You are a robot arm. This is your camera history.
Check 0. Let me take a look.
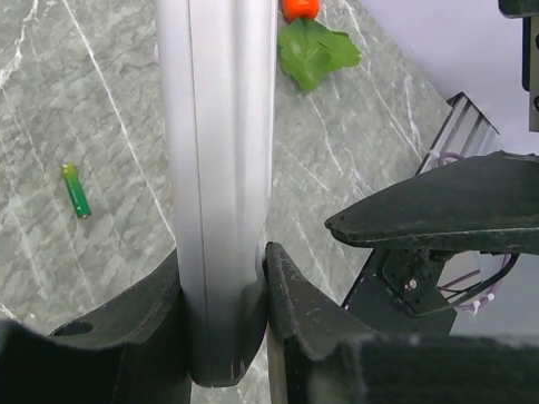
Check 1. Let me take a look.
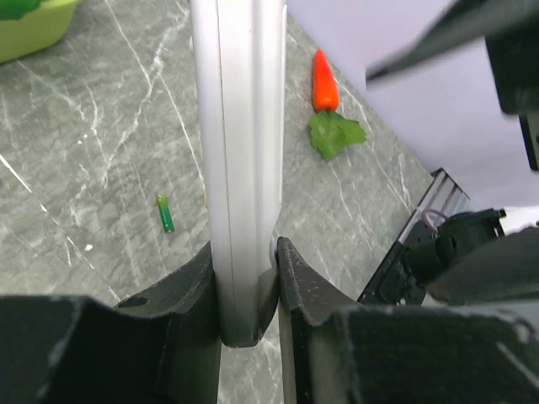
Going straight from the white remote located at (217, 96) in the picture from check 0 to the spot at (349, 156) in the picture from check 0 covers 17.4 inches.
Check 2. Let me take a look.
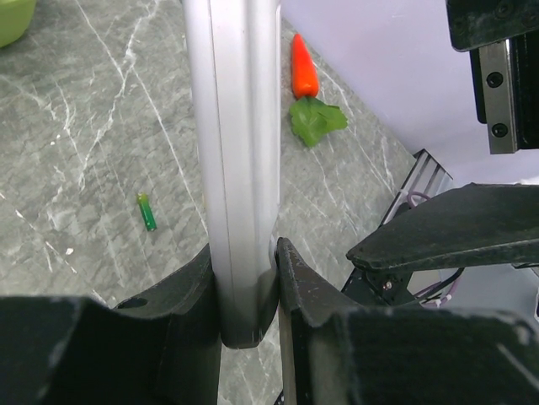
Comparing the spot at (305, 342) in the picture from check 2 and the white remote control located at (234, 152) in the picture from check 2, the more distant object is the white remote control located at (234, 152) in the picture from check 2.
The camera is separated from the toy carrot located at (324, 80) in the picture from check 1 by 23.1 inches.
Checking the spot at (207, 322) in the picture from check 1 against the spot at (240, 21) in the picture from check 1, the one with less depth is the spot at (240, 21) in the picture from check 1.
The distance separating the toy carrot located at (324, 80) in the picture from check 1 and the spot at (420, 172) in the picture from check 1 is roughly 10.7 inches.
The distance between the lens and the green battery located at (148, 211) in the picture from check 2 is 14.1 inches.
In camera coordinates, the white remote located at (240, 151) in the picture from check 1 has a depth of 3.2 inches.
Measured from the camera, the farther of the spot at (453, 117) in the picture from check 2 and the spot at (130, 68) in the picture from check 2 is the spot at (453, 117) in the picture from check 2.
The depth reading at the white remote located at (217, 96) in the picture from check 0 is 3.0 inches.
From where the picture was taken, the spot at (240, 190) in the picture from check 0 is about 3.5 inches away.
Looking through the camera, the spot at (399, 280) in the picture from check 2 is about 19.2 inches away.
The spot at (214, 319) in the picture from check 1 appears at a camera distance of 4.1 inches.
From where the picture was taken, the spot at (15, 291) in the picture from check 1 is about 10.8 inches away.
